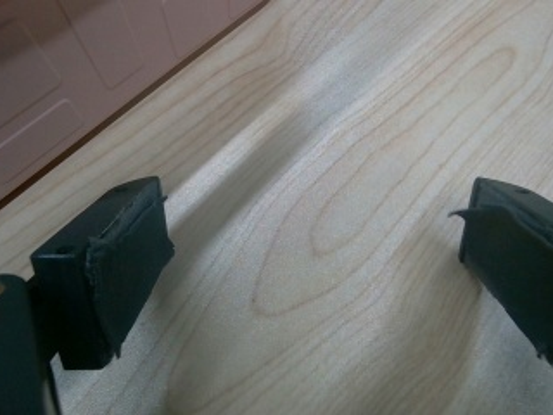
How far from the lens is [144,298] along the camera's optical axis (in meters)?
0.082

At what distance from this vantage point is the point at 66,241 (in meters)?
0.066

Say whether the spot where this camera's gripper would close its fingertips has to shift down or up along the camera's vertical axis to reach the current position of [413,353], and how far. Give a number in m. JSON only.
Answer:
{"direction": "down", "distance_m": 0.034}

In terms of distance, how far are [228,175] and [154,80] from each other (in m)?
0.041

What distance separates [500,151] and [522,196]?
0.045m

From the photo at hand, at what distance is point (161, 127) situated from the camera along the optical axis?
12.1 centimetres

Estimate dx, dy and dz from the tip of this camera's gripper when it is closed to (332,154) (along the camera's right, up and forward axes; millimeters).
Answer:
(4, 18, 4)

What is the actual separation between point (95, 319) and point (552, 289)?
0.263 feet

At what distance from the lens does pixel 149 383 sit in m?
0.090

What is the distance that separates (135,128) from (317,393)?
9.4cm

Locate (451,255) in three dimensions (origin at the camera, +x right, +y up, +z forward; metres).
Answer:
(0.048, -0.013, 0.102)

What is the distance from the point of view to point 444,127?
11.9 centimetres

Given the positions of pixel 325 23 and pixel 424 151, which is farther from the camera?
pixel 325 23

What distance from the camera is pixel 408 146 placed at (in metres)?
0.117

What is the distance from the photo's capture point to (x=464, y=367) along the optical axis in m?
0.090

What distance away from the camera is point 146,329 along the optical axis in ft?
0.313

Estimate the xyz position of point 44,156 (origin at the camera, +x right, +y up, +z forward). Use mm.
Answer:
(-66, 14, 108)

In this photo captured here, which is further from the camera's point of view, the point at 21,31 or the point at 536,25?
the point at 536,25

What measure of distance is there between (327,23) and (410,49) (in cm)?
3.2

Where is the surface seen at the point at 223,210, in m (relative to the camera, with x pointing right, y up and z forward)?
(-0.015, -0.001, 0.109)

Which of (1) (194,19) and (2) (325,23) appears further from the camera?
(2) (325,23)

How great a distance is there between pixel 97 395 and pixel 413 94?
0.126 metres

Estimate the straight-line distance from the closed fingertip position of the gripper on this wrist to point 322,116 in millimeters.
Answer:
33

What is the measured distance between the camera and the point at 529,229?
0.228 ft

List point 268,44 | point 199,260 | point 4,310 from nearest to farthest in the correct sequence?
point 4,310, point 199,260, point 268,44

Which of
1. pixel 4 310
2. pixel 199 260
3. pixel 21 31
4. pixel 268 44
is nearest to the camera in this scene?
pixel 4 310

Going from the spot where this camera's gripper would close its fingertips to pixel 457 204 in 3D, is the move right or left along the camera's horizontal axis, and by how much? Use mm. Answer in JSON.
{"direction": "right", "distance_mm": 40}
